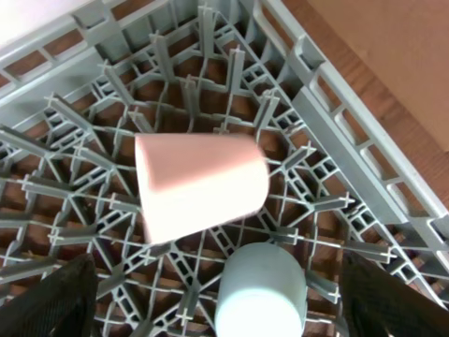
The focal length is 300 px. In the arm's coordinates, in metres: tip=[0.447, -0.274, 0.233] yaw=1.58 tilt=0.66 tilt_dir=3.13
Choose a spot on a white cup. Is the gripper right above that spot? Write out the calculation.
White cup: pixel (262, 299)
Going straight down, the gripper lands at: (218, 251)
Error right in the picture ≈ 0.029 m
Error up in the picture ≈ -0.025 m
Picture right, in the arm's axes = (cos(yaw), sin(yaw)) = (cos(1.58), sin(1.58)) = (-0.009, 1.000)
Picture up, in the arm's axes = (-sin(yaw), cos(yaw)) = (-1.000, -0.009)
Move = error right * picture right + error up * picture up = 0.029 * (-0.009, 1.000) + (-0.025) * (-1.000, -0.009) = (0.025, 0.029) m
New position = tip + move = (0.447, -0.274) + (0.025, 0.029) = (0.472, -0.245) m
Distance to move = sqrt(0.025^2 + 0.029^2) = 0.038 m
Lined up (within 0.02 m)? 0.038 >= 0.02, so no
